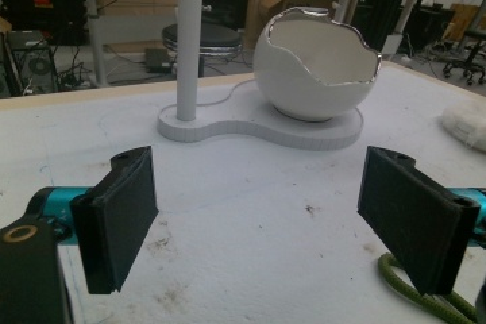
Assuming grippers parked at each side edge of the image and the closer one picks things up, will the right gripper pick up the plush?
Yes.
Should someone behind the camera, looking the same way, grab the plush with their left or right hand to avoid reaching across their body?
Right.
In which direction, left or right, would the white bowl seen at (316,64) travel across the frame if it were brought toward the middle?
Left.
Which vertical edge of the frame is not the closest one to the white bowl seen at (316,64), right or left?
Left.
